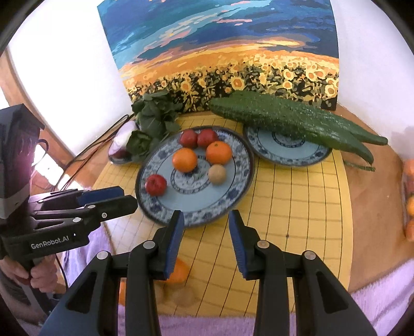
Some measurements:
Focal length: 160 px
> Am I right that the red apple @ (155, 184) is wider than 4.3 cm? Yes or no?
No.
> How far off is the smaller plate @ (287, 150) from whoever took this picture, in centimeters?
20.8 cm.
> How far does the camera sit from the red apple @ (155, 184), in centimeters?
19.9 cm.
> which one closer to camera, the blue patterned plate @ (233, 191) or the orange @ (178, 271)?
The orange.
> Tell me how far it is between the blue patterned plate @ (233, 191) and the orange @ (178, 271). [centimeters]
11.0 cm.
